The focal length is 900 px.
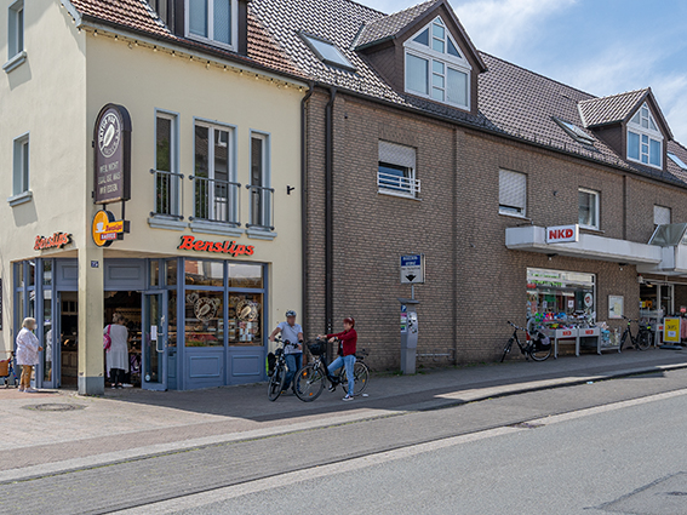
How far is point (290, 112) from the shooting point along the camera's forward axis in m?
18.8

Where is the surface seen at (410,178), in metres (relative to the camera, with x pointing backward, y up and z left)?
(-21.30, 1.86, -1.58)

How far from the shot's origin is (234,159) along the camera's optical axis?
1796cm

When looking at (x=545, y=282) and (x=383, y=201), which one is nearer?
(x=383, y=201)

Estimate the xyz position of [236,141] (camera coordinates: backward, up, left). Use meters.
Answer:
(-17.93, 2.29, 2.08)

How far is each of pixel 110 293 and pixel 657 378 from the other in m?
11.3

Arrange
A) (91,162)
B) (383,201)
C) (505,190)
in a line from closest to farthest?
(91,162), (383,201), (505,190)

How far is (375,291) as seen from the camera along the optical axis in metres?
20.1

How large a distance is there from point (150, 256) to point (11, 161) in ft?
14.5

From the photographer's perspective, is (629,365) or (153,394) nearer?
(153,394)

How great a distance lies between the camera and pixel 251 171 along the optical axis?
1824 cm

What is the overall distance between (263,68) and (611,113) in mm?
15436

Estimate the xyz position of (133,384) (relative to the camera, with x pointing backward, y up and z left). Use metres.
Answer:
(-18.00, -2.41, 3.97)

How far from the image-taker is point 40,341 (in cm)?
1830

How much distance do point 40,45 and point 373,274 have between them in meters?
8.22

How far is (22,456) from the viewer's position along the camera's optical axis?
35.3 feet

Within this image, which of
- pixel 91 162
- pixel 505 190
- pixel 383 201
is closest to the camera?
pixel 91 162

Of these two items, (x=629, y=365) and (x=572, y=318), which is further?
(x=572, y=318)

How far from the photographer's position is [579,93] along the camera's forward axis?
106 feet

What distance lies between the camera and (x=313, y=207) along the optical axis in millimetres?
18932

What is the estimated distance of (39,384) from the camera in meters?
18.2

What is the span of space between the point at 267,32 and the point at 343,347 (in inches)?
315

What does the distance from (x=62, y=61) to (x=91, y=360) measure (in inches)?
218
